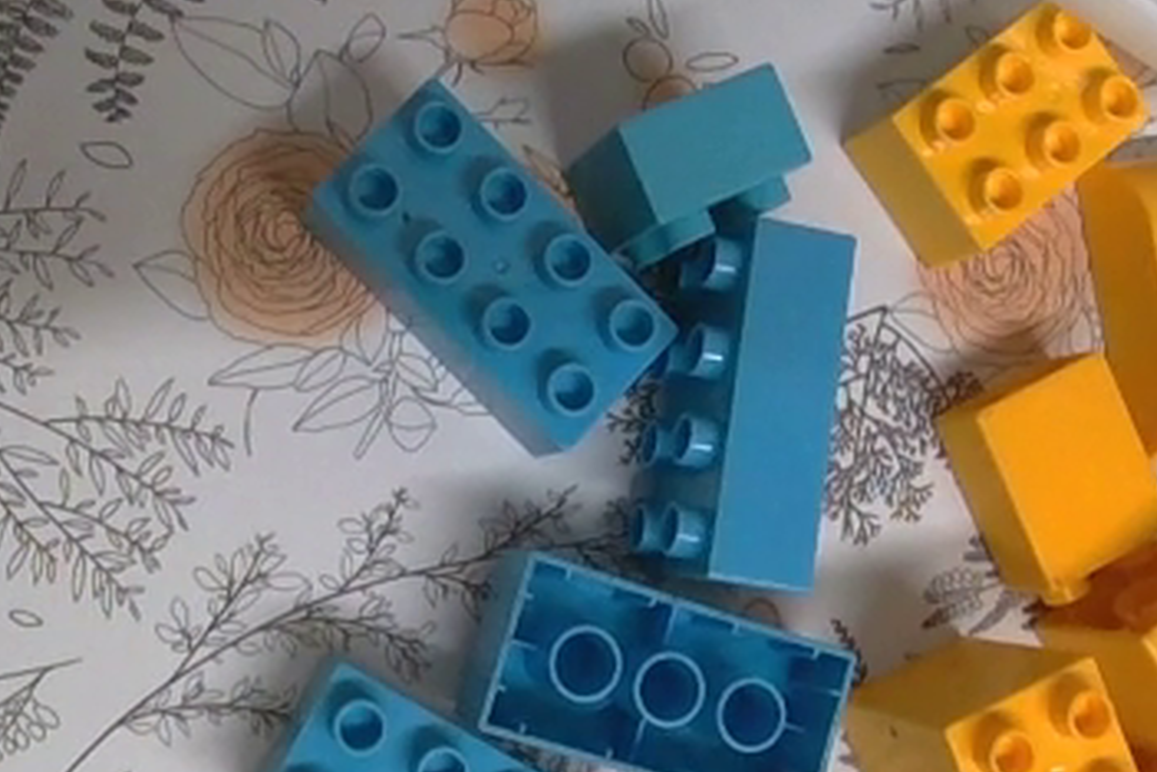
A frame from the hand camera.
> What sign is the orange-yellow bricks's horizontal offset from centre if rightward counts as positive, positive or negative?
Positive
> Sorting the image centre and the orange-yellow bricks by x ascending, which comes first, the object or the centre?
The centre
